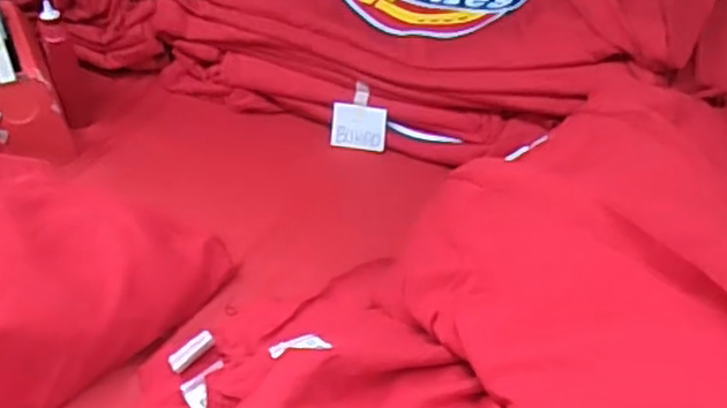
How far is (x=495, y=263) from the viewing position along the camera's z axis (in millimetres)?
499

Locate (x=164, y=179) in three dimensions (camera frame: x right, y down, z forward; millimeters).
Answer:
(-163, -20, 618)

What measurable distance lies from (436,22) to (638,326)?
0.392m

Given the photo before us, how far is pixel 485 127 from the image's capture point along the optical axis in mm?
692

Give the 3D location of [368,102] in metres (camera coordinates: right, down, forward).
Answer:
(0.005, -0.098, 0.724)

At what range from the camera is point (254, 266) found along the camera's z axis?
60.6cm

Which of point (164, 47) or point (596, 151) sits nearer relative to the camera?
point (596, 151)

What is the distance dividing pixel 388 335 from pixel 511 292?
0.088 meters

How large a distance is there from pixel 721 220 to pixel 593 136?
10.8 centimetres

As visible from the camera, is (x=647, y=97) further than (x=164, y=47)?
No

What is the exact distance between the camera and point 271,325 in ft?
1.721

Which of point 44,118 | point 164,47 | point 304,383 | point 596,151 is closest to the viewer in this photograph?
point 304,383

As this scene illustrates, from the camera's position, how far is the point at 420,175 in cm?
70.6

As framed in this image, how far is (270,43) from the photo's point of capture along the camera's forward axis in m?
0.733

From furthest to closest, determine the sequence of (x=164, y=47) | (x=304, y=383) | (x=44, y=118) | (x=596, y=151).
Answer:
(x=164, y=47) > (x=44, y=118) > (x=596, y=151) > (x=304, y=383)

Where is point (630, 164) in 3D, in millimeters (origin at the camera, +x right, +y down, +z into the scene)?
(178, -27, 504)

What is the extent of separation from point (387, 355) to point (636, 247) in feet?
0.552

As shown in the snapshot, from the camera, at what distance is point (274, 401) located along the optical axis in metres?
0.419

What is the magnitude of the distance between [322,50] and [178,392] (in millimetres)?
360

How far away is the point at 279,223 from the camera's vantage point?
638 millimetres

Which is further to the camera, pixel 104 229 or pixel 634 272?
pixel 104 229

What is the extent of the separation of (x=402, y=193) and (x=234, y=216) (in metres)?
0.159

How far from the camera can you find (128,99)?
31.21 inches
